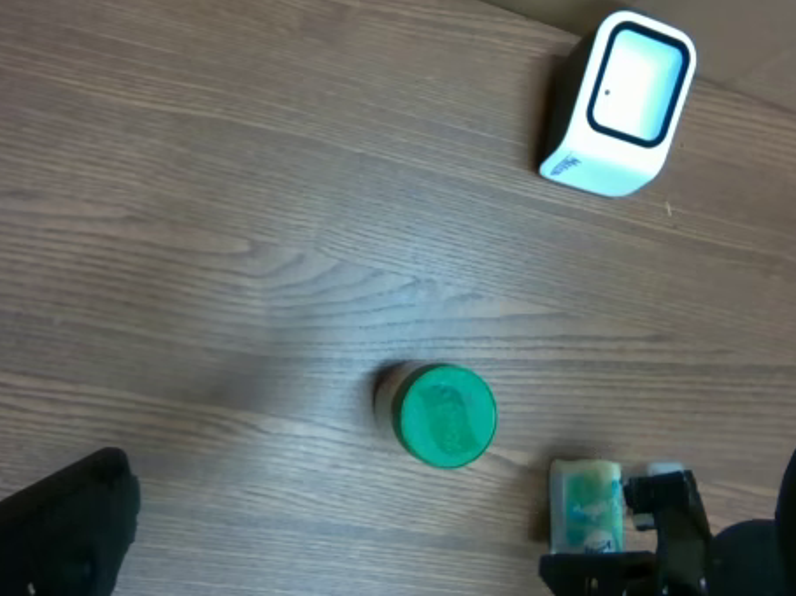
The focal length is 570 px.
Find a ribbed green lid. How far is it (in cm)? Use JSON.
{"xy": [444, 411], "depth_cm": 36.6}
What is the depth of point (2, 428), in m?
0.373
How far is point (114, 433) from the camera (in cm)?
39.0
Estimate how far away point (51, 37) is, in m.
0.408
